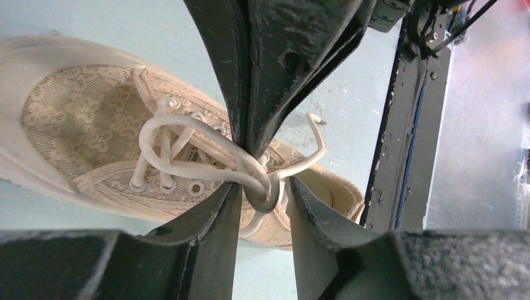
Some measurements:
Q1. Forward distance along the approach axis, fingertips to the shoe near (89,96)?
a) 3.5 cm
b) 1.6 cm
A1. a

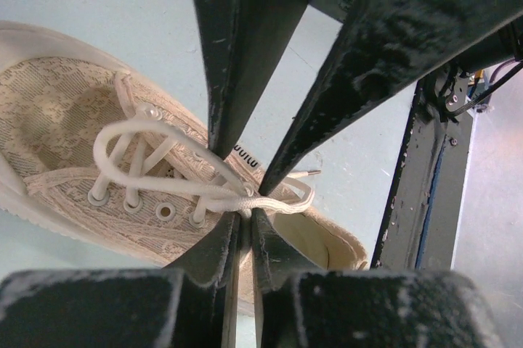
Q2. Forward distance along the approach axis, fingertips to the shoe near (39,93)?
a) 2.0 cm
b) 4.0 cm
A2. b

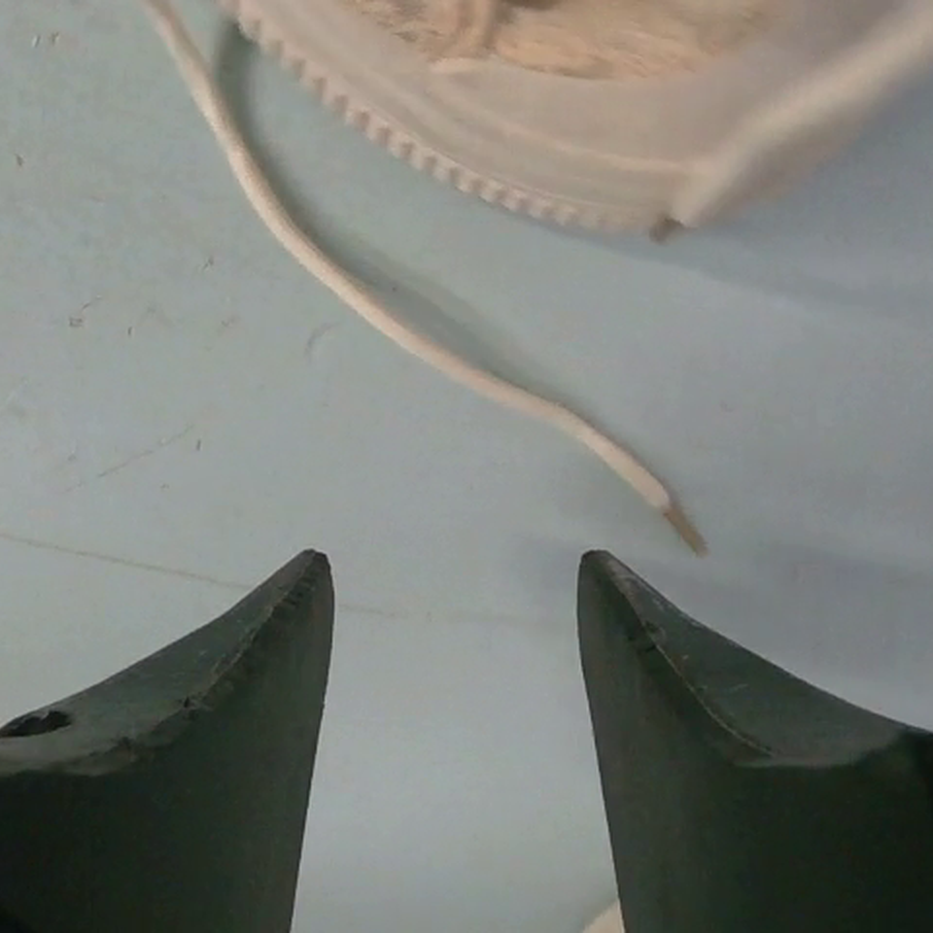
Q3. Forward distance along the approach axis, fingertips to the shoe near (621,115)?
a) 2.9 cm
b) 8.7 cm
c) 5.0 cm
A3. c

